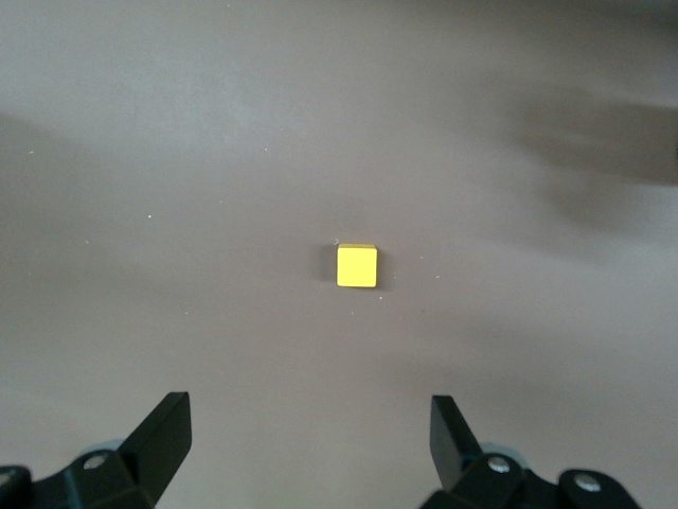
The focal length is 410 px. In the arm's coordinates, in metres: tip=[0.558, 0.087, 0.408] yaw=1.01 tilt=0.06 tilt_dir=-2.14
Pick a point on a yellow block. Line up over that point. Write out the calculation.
Yellow block: at (356, 259)
Going straight down, the gripper lands at: (348, 270)
Gap right in the picture ≈ 0.010 m
Gap up in the picture ≈ 0.014 m
Picture right, in the arm's axes = (cos(yaw), sin(yaw)) = (cos(1.01), sin(1.01)) = (0.532, 0.847)
Picture up, in the arm's axes = (-sin(yaw), cos(yaw)) = (-0.847, 0.532)
Move = gap right × picture right + gap up × picture up = 0.010 × (0.532, 0.847) + 0.014 × (-0.847, 0.532) = (-0.007, 0.016) m
Goal = tip + move = (0.558, 0.087) + (-0.007, 0.016) = (0.551, 0.103) m
Distance to move = √((-0.007)² + 0.016²) = 0.017 m
Lined up to begin with (within 0.02 m)? 0.017 < 0.02, so yes
